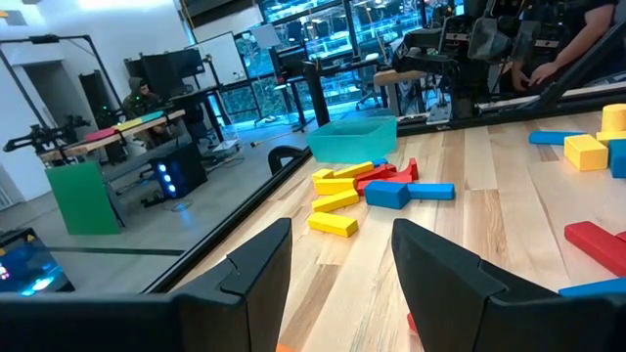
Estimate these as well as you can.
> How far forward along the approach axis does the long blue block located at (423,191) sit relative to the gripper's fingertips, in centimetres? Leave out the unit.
33.7
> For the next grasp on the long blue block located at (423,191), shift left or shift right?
right
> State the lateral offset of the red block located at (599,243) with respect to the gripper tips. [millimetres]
right: 249
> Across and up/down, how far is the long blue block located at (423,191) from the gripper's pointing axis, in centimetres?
right: 14.6, down: 12.1
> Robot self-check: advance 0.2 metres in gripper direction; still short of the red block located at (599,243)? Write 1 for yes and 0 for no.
0
